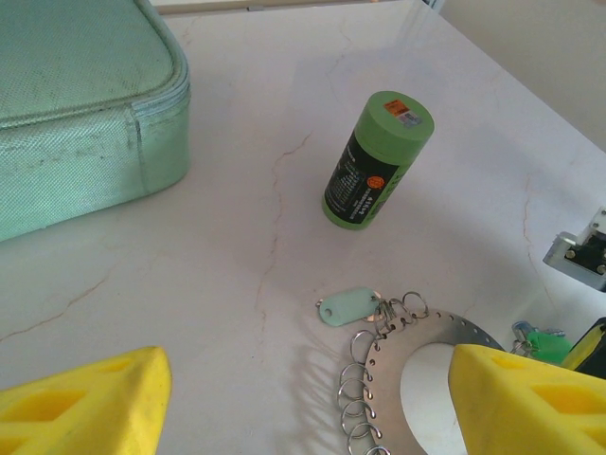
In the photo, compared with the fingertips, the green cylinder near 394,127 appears higher.
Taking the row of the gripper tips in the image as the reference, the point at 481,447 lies below it.
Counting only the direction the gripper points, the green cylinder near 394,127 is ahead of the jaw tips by 17.6 centimetres.
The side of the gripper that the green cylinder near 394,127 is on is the right.
